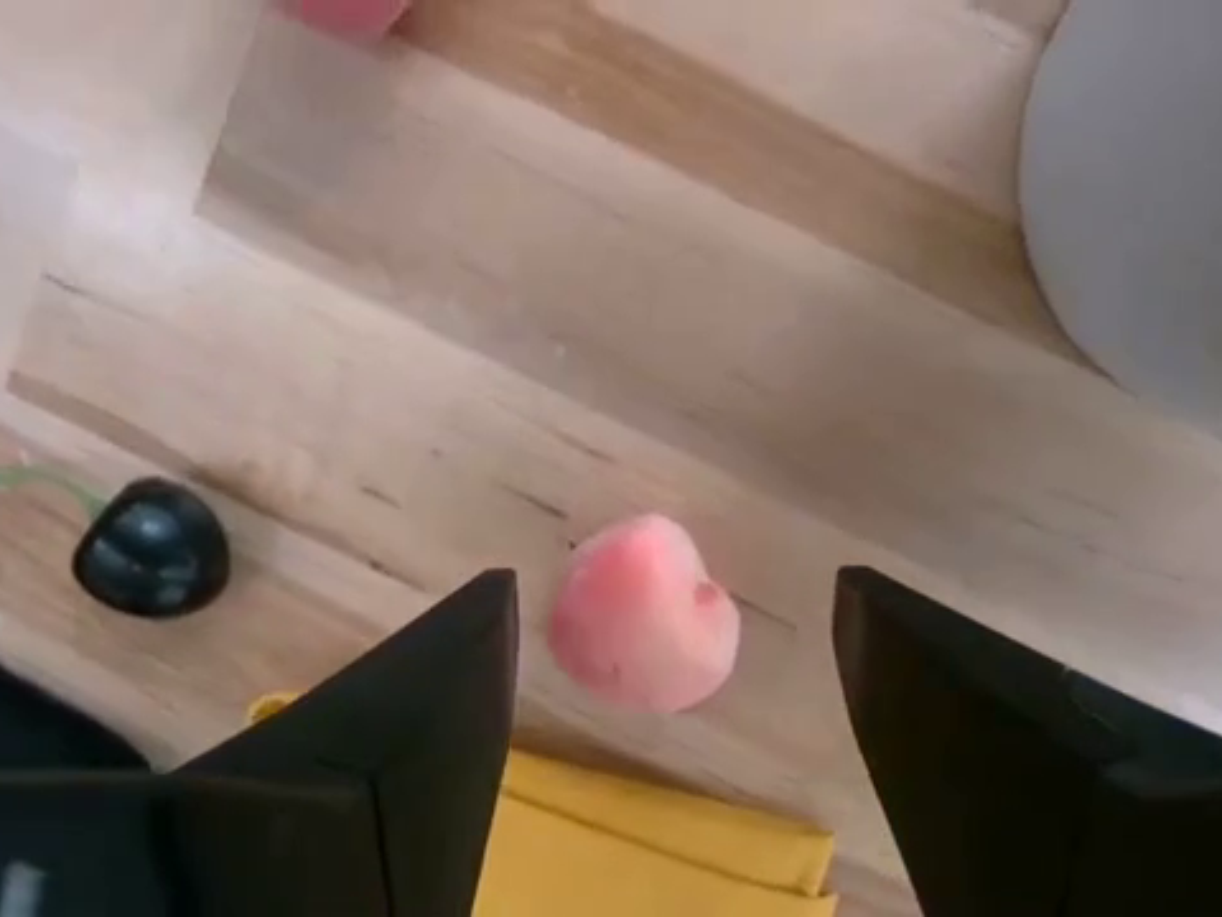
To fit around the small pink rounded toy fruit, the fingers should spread 2.9 centimetres.
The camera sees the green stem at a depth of 16.0 centimetres.
